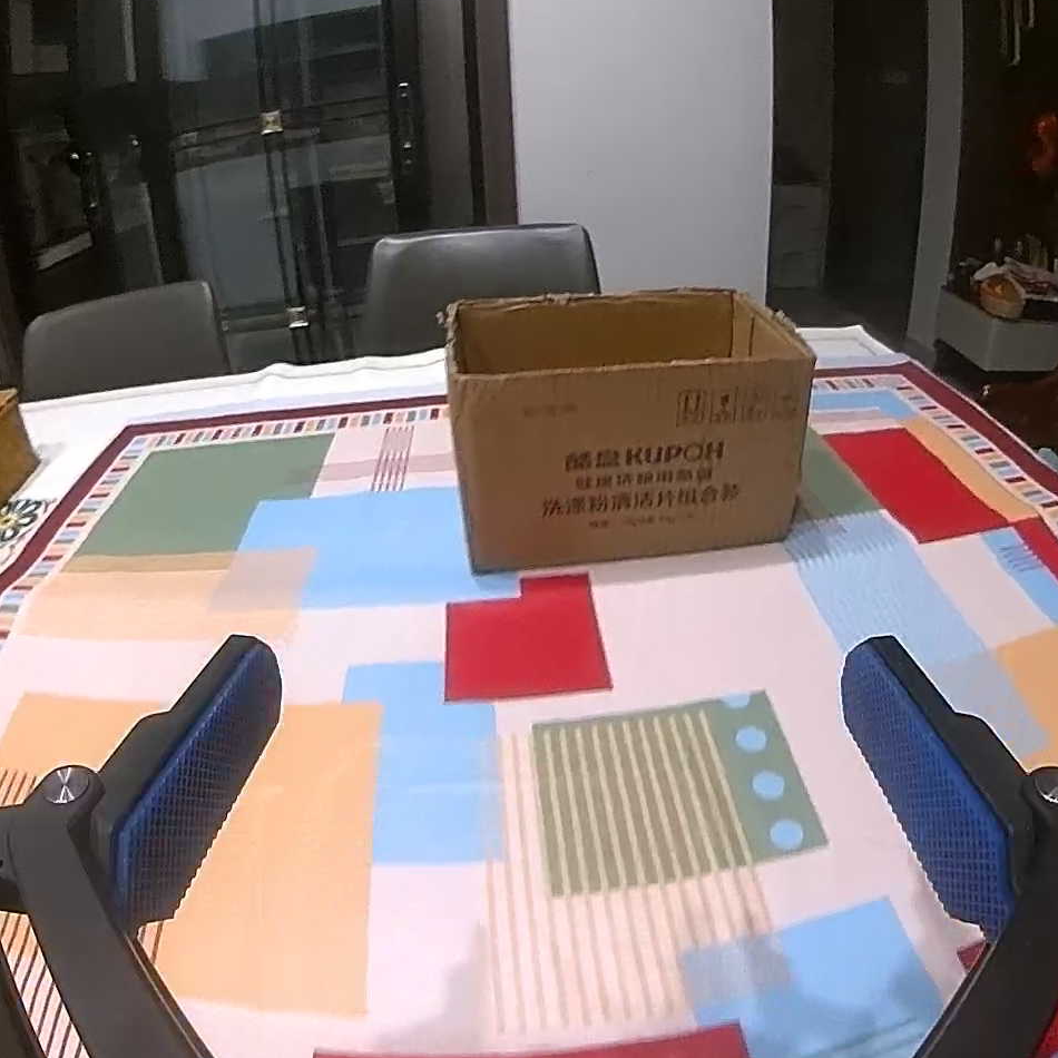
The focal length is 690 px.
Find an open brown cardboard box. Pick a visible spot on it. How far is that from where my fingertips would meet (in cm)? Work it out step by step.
Where the fingertips would meet: at (560, 624), depth ≈ 13.1 cm
Open brown cardboard box: at (632, 431), depth ≈ 42.0 cm
Ahead = object depth - fingertip depth = 42.0 - 13.1 = 28.9 cm
Right of the fingertips ≈ 4.4 cm
Down from the fingertips ≈ -4.4 cm
Straight-line distance = √(ahead² + right² + down²) = √(28.9² + 4.4² + (-4.4)²) = 29.6 cm
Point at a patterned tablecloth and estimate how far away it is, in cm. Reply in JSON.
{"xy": [370, 760], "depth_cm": 32.8}
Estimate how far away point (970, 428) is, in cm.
63.3
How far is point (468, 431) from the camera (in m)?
0.409
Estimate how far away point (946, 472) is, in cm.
55.6
